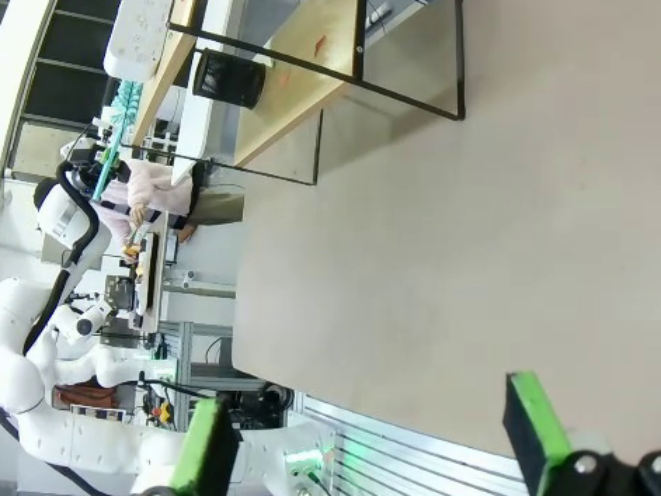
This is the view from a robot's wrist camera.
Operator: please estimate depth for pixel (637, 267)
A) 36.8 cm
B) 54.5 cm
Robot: A)
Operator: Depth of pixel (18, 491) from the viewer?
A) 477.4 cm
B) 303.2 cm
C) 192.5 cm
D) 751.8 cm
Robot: A)
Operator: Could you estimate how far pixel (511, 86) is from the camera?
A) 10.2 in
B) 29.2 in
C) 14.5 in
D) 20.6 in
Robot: D)
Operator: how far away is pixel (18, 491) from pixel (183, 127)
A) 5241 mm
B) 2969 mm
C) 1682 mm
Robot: A)
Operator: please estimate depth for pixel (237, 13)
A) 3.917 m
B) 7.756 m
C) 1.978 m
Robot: C)
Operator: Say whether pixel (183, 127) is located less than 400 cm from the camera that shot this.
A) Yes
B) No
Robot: A)
